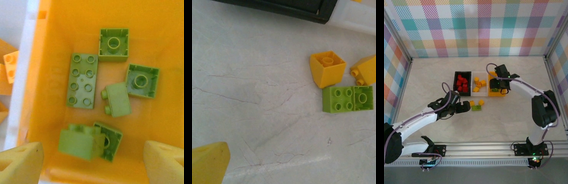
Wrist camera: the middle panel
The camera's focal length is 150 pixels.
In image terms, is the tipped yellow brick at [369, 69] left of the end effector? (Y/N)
N
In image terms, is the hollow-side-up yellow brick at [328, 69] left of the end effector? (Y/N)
N
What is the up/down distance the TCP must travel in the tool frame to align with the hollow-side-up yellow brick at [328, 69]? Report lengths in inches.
0.9 up
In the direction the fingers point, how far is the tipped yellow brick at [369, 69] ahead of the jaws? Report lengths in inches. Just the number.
4.7
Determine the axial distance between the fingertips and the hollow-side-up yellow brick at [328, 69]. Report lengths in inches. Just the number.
3.6
